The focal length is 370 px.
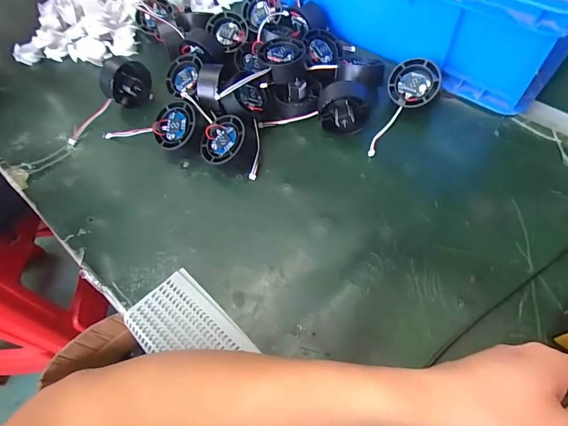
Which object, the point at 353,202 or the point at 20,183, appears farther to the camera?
the point at 20,183

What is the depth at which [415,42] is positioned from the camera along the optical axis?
0.418 m

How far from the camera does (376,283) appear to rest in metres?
0.309

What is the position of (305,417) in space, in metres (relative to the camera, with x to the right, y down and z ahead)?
(0.012, 0.113, 0.205)

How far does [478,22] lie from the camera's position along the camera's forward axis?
13.76 inches

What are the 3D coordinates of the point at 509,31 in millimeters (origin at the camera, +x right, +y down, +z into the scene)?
(205, -165, 337)

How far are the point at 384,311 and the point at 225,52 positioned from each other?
356mm

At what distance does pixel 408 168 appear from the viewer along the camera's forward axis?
375mm

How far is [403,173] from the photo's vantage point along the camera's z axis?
37.2 centimetres

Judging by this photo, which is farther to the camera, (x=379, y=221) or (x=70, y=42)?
(x=70, y=42)

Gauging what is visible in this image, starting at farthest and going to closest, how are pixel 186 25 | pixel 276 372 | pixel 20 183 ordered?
pixel 186 25 → pixel 20 183 → pixel 276 372

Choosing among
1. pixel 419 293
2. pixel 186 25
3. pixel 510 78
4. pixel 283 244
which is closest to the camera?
pixel 419 293

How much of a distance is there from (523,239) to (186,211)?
0.310m

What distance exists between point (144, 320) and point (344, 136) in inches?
10.49

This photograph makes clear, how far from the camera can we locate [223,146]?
370mm

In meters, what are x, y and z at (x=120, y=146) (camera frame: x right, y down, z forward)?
(-0.189, -0.077, 0.428)

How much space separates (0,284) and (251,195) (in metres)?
0.660

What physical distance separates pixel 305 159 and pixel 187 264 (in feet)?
0.529

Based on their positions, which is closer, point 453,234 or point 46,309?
point 453,234

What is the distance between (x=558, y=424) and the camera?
0.605 ft

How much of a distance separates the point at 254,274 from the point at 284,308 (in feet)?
0.133

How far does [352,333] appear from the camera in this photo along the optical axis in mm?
290

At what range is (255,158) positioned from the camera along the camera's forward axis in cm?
38.0
